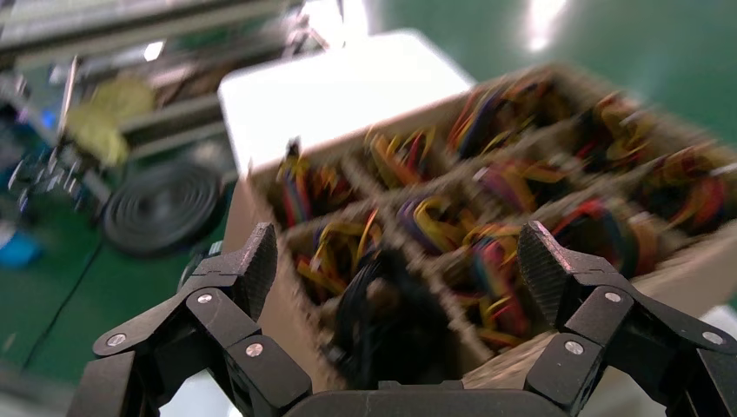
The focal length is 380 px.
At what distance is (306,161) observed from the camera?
0.372 m

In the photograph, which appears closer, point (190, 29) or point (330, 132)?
point (330, 132)

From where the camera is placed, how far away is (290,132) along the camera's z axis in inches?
32.55

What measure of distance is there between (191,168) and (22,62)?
58.0cm

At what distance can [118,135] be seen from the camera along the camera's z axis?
1.310m

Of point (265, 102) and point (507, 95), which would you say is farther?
point (265, 102)

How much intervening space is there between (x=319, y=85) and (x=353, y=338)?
79.8 centimetres

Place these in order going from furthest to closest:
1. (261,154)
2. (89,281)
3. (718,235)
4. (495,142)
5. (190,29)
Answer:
(89,281), (190,29), (261,154), (495,142), (718,235)

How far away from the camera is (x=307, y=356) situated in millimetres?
237

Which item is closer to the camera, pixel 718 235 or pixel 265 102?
pixel 718 235

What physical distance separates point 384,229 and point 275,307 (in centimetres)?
11.4

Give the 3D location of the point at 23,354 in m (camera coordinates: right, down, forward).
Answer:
(-1.290, 0.529, 1.398)

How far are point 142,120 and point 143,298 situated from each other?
27.93 inches

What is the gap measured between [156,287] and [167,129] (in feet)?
2.122

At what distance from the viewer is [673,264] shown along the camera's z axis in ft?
0.884

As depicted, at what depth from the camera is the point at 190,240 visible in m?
0.929

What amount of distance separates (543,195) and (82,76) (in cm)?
194.1

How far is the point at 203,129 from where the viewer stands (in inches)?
55.24

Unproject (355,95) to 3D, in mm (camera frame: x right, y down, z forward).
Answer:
(-36, -277, 900)

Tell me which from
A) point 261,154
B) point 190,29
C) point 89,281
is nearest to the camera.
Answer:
point 261,154

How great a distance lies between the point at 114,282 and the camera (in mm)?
1573

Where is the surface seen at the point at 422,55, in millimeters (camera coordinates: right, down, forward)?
(137, -417, 1000)

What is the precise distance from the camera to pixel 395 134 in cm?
40.8
